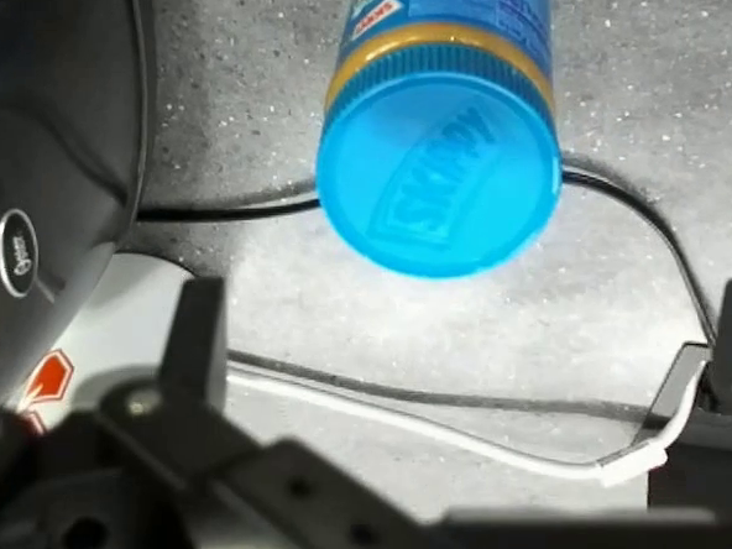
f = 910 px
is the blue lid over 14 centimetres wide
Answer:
no
